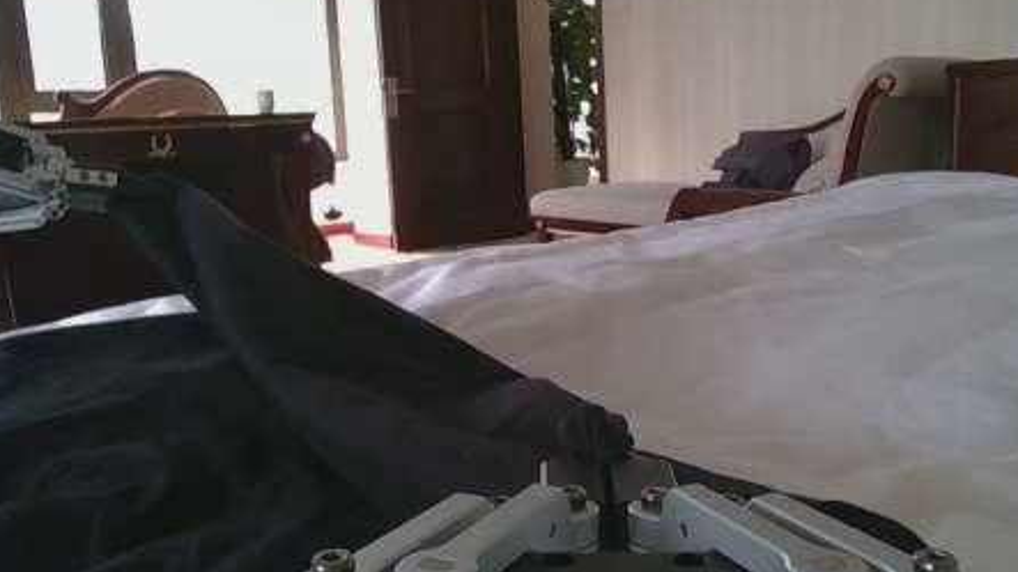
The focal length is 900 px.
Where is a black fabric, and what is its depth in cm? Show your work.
Position in the image: (764, 159)
Edges: (715, 160), (810, 160)
Apparent size = 810 - 715 = 95 px
Real size ≈ 38.4 cm
Distance from the camera = focal length * real size / apparent size = 900 * 38.4 / 95 = 363.8 cm
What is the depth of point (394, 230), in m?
5.17
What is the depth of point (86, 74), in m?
5.00
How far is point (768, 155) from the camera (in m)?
3.49
